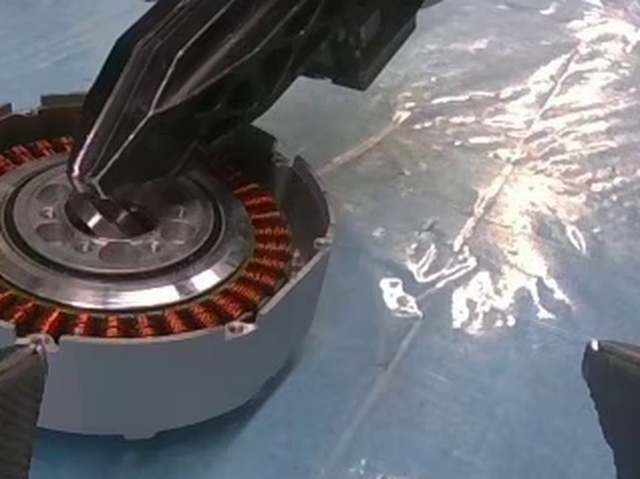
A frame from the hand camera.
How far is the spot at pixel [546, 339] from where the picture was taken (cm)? I'd estimate 20.8 cm.
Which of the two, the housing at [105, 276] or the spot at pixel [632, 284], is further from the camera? the spot at pixel [632, 284]
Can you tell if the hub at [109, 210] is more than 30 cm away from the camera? no
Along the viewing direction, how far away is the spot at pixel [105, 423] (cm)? It's roughly 13.8 cm from the lens.
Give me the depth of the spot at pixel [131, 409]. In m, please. Close to 0.138 m.
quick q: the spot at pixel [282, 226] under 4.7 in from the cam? no
